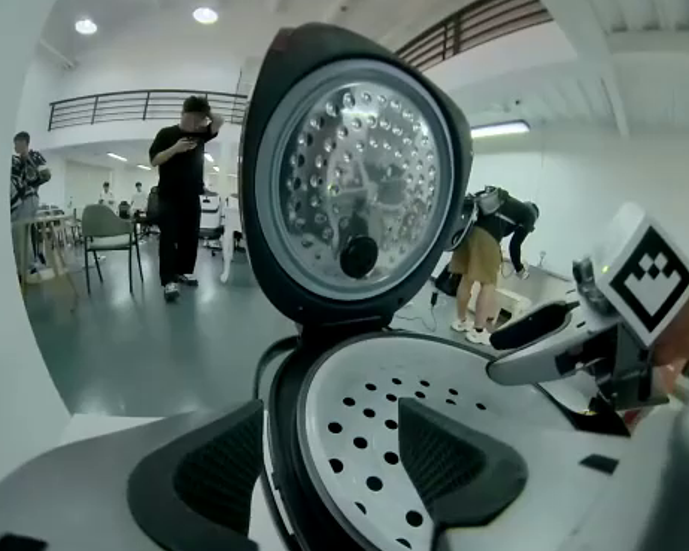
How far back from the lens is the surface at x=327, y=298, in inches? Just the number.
8.6
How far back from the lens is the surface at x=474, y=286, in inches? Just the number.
79.4
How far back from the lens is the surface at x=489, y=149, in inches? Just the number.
107.2
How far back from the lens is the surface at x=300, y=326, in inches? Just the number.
8.4
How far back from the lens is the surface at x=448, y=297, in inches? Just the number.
116.6
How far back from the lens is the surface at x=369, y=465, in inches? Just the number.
5.1
